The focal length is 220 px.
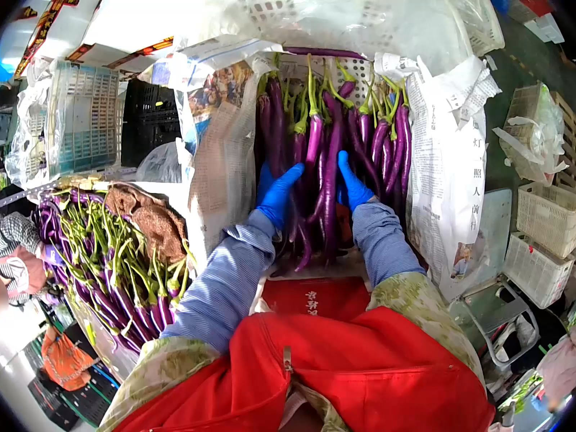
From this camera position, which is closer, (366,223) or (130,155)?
(366,223)

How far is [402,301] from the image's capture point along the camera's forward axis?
0.26 metres

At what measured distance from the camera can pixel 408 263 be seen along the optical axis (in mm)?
338

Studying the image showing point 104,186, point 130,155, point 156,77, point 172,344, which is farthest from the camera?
point 130,155

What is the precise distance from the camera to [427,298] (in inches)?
9.35

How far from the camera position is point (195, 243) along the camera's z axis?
1.062 ft

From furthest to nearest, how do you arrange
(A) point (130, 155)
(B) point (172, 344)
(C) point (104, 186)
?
(A) point (130, 155), (C) point (104, 186), (B) point (172, 344)

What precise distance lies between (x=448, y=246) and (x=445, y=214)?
0.05 meters

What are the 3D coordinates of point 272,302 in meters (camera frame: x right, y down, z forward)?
(-0.030, 0.174, 0.423)

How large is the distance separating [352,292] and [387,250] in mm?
137

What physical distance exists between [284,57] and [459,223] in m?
0.54

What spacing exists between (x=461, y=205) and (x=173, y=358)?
39.9 centimetres

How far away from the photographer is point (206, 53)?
192 millimetres

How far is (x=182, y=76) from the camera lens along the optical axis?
0.22 meters

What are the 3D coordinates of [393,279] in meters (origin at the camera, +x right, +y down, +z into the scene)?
(0.163, 0.098, 0.304)

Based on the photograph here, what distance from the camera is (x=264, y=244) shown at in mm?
337

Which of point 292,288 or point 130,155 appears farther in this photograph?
point 130,155

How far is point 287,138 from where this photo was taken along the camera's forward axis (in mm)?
457

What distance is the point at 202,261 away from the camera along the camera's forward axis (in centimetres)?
31.7

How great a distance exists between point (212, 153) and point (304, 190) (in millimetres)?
211

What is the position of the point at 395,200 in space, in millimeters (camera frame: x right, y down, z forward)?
(257, -37, 483)

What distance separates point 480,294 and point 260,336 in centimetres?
187.7
